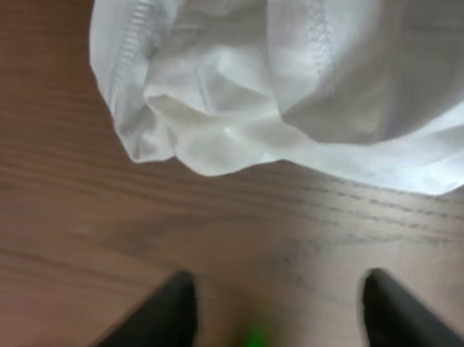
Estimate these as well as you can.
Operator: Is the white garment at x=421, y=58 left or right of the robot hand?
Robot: right
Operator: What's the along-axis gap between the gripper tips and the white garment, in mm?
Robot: 27mm
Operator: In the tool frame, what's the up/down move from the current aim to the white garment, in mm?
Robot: up: 48mm
